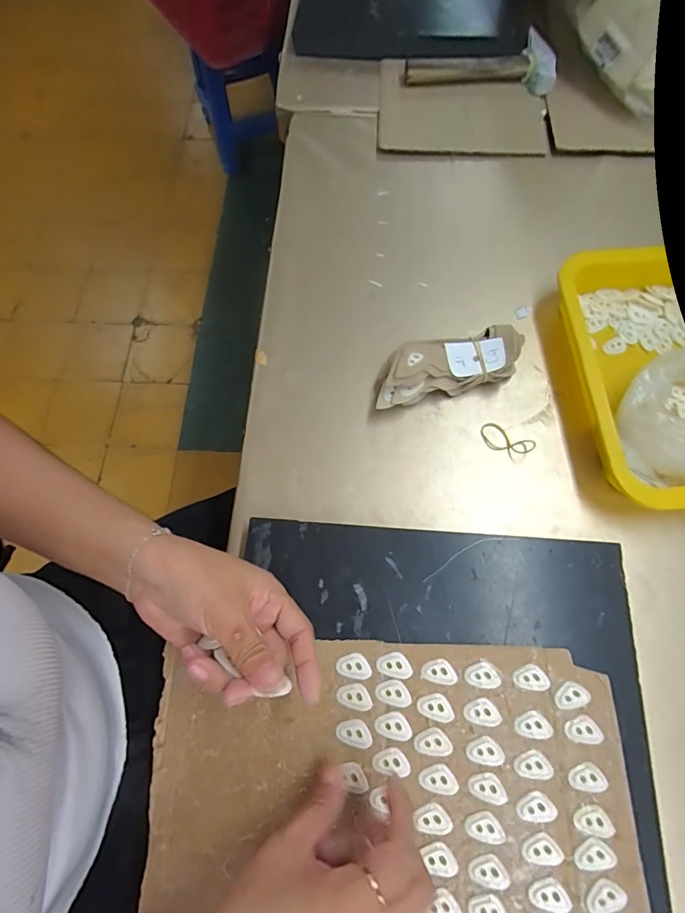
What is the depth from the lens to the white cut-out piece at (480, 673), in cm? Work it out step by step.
Edge pixels: (464, 677), (500, 677)
Real span across the line of sight ≈ 2.6 cm
Span in pixels = 500 − 464 = 36 px
Focal length ≈ 440 px
Distance from the camera = focal length × real span ÷ span in pixels = 440 × 2.6 ÷ 36 = 31.8 cm
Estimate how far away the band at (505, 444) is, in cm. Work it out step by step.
Edge pixels: (480, 429), (533, 452)
Real span across the line of sight ≈ 5.3 cm
Span in pixels = √((533 − 480)² + (452 − 429)²) = 58 px
Distance from the camera = focal length × real span ÷ span in pixels = 440 × 5.3 ÷ 58 = 40.2 cm
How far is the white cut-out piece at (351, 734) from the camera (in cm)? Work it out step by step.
Edge pixels: (335, 734), (371, 734)
Real span across the line of sight ≈ 2.5 cm
Span in pixels = 371 − 335 = 36 px
Distance from the camera = focal length × real span ÷ span in pixels = 440 × 2.5 ÷ 36 = 30.6 cm
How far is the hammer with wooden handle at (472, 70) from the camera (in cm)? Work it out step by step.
Edge pixels: (405, 63), (556, 76)
Real span across the line of sight ≈ 19.8 cm
Span in pixels = √((556 − 405)² + (76 − 63)²) = 152 px
Distance from the camera = focal length × real span ÷ span in pixels = 440 × 19.8 ÷ 152 = 57.3 cm
